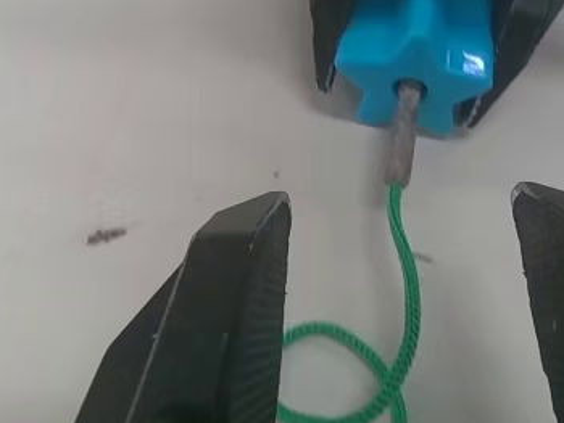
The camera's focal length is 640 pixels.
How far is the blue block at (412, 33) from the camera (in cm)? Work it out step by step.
Actual size ≈ 3.0 cm
Endpoints: (348, 25), (492, 45)
Apparent size = sqrt((492 - 348)^2 + (45 - 25)^2) = 145 px
Distance from the camera = focal length * actual size / apparent size = 640 * 3.0 / 145 = 13.2 cm
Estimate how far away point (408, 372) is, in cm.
11.3
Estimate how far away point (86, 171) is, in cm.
13.2
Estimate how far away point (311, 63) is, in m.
0.154
